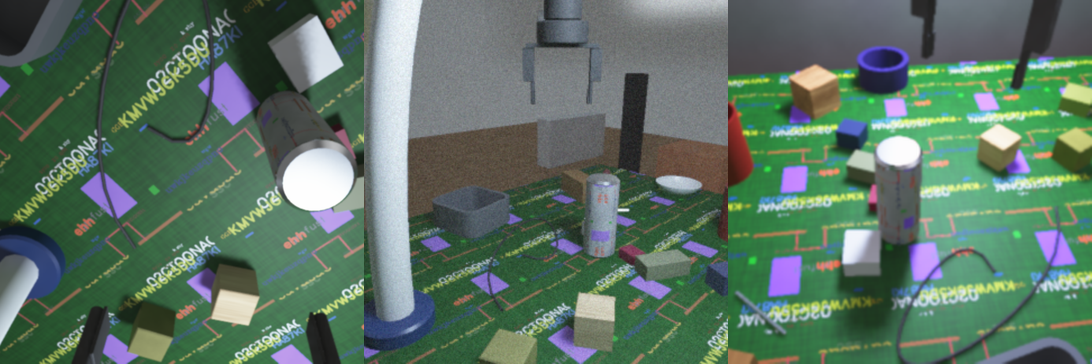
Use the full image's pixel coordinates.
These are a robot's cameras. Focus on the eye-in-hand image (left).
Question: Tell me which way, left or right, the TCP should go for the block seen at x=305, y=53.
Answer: Right for the block seen at x=305, y=53.

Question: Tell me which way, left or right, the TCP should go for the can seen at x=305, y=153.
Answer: Right for the can seen at x=305, y=153.

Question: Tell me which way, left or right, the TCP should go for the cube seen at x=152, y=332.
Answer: Left for the cube seen at x=152, y=332.

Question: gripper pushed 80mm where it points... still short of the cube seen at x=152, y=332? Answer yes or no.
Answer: Yes.

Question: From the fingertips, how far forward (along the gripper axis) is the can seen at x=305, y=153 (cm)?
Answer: 11.8cm in the pointing direction.

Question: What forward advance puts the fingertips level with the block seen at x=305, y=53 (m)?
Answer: Estimated 0.228m.

